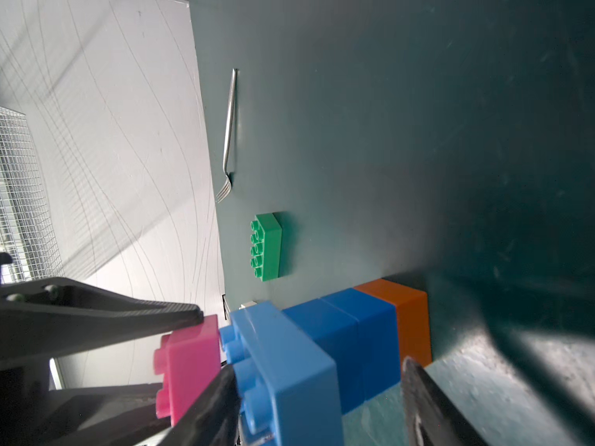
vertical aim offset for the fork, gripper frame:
8 mm up
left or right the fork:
Left
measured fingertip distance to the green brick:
187 mm
